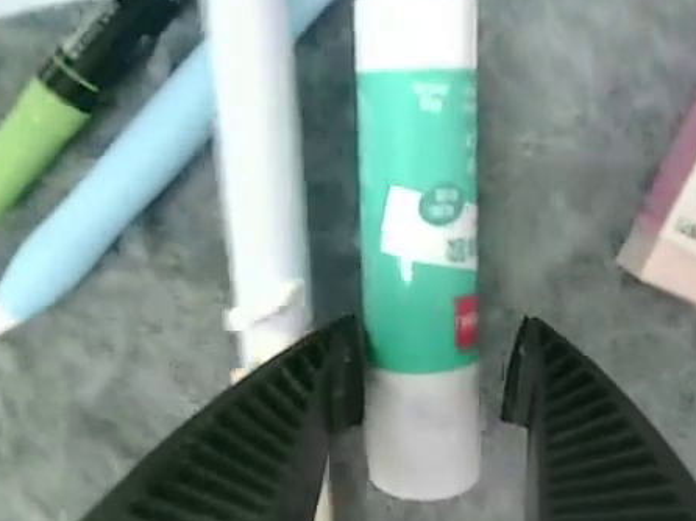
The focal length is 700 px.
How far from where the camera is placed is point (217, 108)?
115 mm

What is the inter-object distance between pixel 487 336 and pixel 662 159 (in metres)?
0.047

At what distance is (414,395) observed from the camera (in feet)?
0.395

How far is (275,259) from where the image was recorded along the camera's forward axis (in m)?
0.118

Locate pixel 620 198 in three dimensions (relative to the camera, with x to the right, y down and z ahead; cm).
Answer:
(5.1, -1.1, 12.7)

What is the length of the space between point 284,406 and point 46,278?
5.5cm

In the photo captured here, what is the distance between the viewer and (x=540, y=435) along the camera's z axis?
0.098 metres

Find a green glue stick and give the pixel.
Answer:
[419, 216]

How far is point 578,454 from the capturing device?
0.094 metres

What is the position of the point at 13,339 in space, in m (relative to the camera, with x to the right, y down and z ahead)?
(-0.062, 0.015, 0.140)

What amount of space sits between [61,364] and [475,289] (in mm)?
79

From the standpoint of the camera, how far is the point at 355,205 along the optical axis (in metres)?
0.131

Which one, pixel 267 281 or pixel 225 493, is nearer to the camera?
pixel 225 493

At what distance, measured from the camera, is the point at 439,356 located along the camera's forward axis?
0.389ft

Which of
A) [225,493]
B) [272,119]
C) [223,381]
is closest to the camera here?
[225,493]

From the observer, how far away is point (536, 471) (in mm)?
92

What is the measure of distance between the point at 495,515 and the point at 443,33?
9.2cm

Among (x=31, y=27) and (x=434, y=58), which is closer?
(x=434, y=58)
